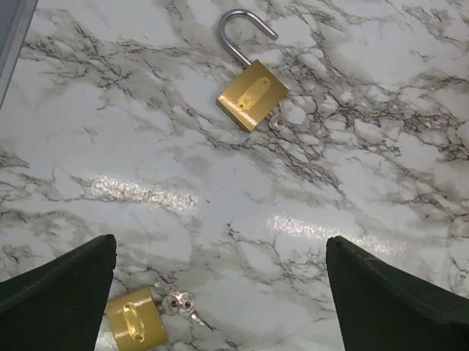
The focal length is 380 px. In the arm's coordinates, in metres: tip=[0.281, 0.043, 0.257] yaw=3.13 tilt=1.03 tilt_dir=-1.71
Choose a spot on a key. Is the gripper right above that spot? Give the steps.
Key: at (183, 307)
Going straight down, the gripper lands at: (179, 247)
Error right in the picture ~ 0.005 m
Error up in the picture ~ -0.060 m
Picture right, in the arm's axes = (cos(yaw), sin(yaw)) = (cos(3.13), sin(3.13)) = (-1.000, 0.012)
Picture up, in the arm's axes = (-sin(yaw), cos(yaw)) = (-0.012, -1.000)
Move = error right * picture right + error up * picture up = 0.005 * (-1.000, 0.012) + (-0.060) * (-0.012, -1.000) = (-0.004, 0.060) m
Goal = tip + move = (0.281, 0.043) + (-0.004, 0.060) = (0.277, 0.103) m
Distance to move = sqrt((-0.004)**2 + 0.060**2) = 0.060 m
Lined up (within 0.02 m)? 0.060 >= 0.02, so no
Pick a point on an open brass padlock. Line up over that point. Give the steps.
Open brass padlock: at (252, 96)
Going straight down, the gripper lands at: (179, 247)
Error right in the picture ~ 0.071 m
Error up in the picture ~ 0.158 m
Picture right, in the arm's axes = (cos(yaw), sin(yaw)) = (cos(3.13), sin(3.13)) = (-1.000, 0.012)
Picture up, in the arm's axes = (-sin(yaw), cos(yaw)) = (-0.012, -1.000)
Move = error right * picture right + error up * picture up = 0.071 * (-1.000, 0.012) + 0.158 * (-0.012, -1.000) = (-0.073, -0.157) m
Goal = tip + move = (0.281, 0.043) + (-0.073, -0.157) = (0.208, -0.114) m
Distance to move = sqrt((-0.073)**2 + (-0.157)**2) = 0.173 m
Lined up already (within 0.02 m)? 0.173 >= 0.02, so no
